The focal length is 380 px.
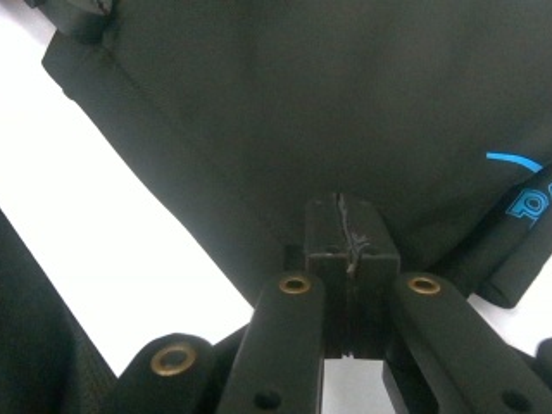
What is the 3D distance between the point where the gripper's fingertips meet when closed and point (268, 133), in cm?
4.0

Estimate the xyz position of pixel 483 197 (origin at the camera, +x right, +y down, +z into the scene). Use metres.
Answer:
(0.056, -0.003, 0.098)

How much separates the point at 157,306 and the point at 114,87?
0.096 meters

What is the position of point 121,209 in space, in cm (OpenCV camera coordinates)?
(-5.8, 0.1, 14.7)

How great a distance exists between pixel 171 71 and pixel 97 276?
8.5 centimetres

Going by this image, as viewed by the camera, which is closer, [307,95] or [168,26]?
[307,95]

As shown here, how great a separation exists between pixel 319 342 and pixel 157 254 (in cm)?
9.5

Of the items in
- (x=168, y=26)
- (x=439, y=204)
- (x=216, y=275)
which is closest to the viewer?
(x=439, y=204)

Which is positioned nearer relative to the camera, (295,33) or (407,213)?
(407,213)

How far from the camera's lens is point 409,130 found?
0.370 feet

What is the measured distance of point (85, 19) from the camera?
166 mm

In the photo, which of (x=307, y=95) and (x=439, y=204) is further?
(x=307, y=95)

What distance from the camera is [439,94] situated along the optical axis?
0.114m

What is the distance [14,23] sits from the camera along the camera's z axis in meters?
0.195

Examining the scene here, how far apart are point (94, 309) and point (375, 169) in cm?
10.7

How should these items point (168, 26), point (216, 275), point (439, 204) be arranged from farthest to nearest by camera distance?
point (168, 26)
point (216, 275)
point (439, 204)

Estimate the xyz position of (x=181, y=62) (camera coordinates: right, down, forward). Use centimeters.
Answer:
(-3.8, -5.9, 15.5)

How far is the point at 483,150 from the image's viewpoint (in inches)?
3.91

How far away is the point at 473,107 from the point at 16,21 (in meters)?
0.217

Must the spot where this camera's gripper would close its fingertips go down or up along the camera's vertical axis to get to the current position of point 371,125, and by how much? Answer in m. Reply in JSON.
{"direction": "up", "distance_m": 0.033}

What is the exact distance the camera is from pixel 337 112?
125 millimetres

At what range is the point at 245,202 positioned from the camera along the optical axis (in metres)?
0.119

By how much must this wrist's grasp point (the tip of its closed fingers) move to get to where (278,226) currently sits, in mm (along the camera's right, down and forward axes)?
(-15, 0, 1)

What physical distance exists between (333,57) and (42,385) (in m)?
0.179

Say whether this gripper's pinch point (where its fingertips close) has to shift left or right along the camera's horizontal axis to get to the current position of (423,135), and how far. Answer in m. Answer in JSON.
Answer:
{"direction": "right", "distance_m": 0.028}

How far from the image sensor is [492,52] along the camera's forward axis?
0.114 metres

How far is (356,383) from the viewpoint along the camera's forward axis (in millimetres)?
109
